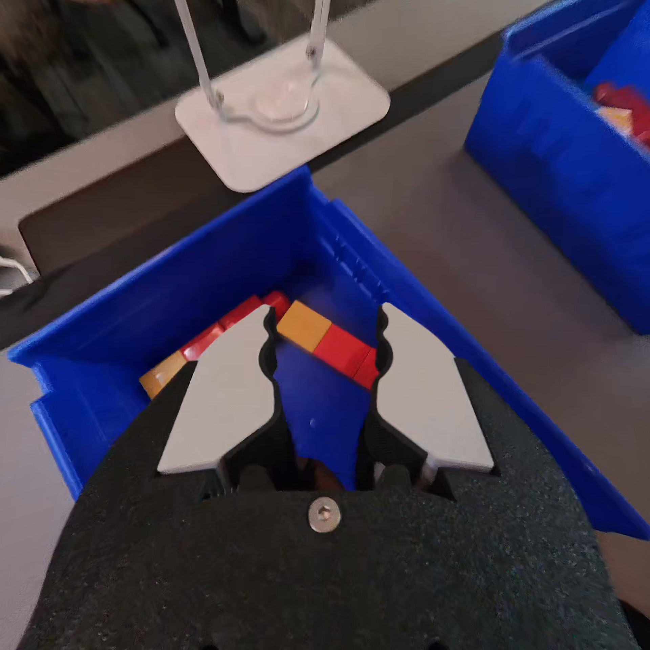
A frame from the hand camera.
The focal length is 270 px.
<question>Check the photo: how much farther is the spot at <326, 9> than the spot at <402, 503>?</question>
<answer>approximately 23.4 centimetres</answer>
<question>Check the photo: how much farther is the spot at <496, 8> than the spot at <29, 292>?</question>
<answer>approximately 10.5 centimetres</answer>
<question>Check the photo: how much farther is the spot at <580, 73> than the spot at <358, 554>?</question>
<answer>approximately 27.0 centimetres</answer>
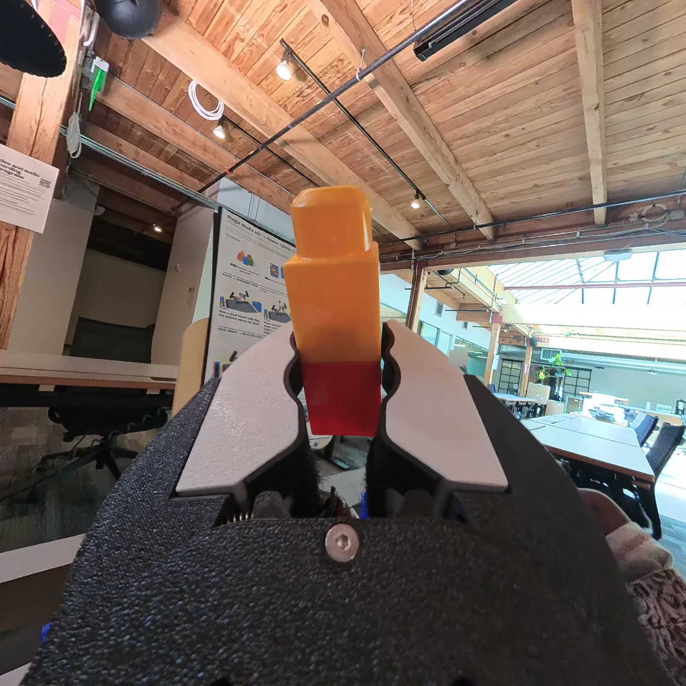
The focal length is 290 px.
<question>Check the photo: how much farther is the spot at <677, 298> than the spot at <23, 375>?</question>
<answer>approximately 362.7 centimetres</answer>
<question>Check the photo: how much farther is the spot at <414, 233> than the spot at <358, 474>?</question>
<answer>approximately 408.4 centimetres</answer>
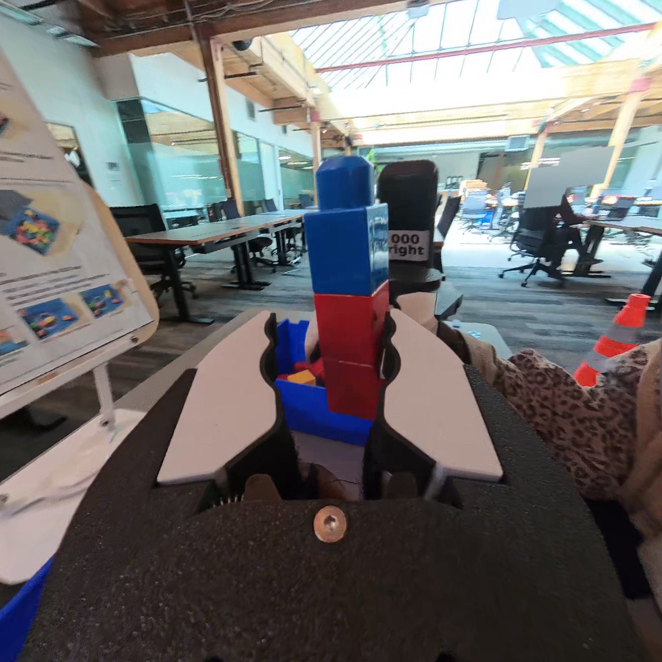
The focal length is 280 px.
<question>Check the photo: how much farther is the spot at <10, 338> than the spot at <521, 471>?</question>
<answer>approximately 22.2 centimetres</answer>
